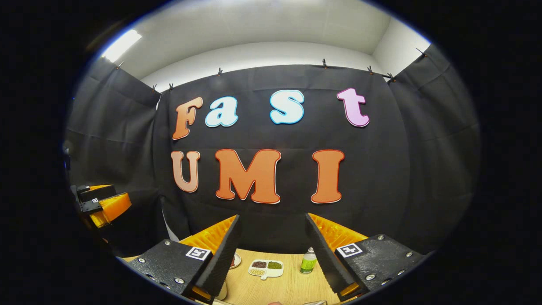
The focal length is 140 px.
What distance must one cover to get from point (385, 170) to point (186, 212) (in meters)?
1.31

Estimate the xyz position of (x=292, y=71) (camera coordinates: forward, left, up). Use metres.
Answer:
(0.750, -0.139, 0.580)

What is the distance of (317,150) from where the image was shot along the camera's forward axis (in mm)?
661

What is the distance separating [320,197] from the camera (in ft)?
2.06

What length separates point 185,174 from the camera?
2.575 feet

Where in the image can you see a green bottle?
(308, 261)

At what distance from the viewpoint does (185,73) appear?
100.5cm

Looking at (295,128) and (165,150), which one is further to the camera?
(165,150)

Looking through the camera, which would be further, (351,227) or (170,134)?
(170,134)

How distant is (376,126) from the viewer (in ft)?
2.04

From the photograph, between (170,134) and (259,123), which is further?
(170,134)

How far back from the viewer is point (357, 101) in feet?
2.19

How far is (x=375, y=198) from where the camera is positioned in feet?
1.84

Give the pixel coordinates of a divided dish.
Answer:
(266, 267)

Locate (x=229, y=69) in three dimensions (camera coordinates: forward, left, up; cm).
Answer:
(89.6, 32.4, 74.7)

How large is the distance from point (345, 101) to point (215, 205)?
102.2 cm

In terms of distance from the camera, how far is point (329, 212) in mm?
605

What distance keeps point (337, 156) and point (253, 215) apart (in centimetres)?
55.3

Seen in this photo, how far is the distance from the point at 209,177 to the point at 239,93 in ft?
1.93
